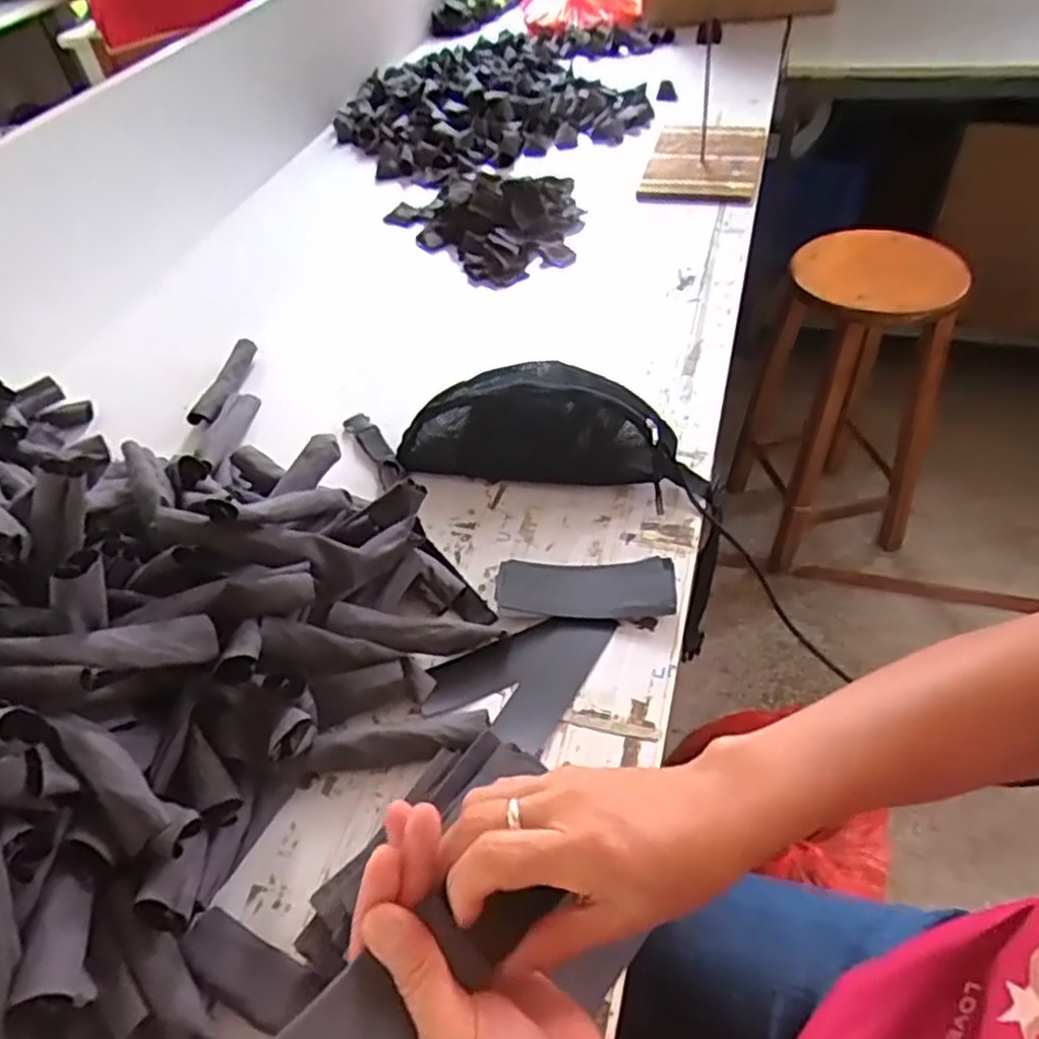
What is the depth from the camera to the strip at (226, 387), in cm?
91.5
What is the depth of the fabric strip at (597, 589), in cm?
66.4
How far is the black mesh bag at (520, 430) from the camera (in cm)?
77.4
